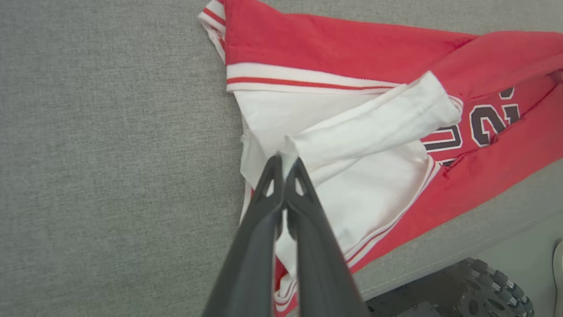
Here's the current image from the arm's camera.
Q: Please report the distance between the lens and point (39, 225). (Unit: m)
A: The depth is 0.126 meters.
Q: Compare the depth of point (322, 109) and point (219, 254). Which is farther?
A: Looks like point (322, 109).
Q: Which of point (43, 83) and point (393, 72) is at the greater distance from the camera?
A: The more distant is point (393, 72).
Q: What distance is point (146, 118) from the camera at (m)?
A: I'd estimate 0.147 meters.
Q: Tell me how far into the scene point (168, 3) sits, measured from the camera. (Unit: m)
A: 0.160 meters, roughly.
